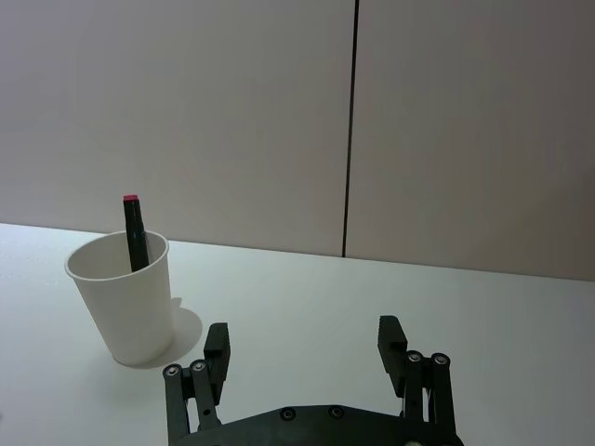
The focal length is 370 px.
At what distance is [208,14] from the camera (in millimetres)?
432

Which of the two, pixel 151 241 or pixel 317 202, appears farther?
pixel 317 202

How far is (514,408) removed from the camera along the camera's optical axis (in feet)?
1.098

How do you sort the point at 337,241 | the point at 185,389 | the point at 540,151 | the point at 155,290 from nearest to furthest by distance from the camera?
1. the point at 185,389
2. the point at 155,290
3. the point at 540,151
4. the point at 337,241

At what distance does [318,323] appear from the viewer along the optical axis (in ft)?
1.400

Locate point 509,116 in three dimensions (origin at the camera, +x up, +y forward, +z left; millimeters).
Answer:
(123, 416, -246)

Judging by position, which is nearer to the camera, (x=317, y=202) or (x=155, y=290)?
(x=155, y=290)

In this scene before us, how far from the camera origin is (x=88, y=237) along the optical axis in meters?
0.603

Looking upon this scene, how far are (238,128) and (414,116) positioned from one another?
22.5 cm

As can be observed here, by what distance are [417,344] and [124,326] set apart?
11.89 inches

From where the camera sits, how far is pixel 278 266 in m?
0.530

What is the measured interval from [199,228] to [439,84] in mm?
391

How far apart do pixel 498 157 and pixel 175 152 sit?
42.7 cm

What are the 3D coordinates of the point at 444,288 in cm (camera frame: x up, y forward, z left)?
(-8.6, 48.5, -19.8)

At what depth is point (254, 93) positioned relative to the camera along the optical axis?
0.464 metres

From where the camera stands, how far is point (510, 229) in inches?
18.85

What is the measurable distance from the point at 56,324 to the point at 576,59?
643 mm

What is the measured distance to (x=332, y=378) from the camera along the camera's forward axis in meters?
0.361

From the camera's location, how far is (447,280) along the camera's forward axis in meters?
0.500

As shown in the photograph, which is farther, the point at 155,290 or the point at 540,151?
the point at 540,151

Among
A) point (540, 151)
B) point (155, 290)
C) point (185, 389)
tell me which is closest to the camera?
point (185, 389)

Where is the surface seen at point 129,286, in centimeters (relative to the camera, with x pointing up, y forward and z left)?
(-5.4, 31.2, 14.2)

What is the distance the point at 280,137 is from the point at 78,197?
0.357 metres
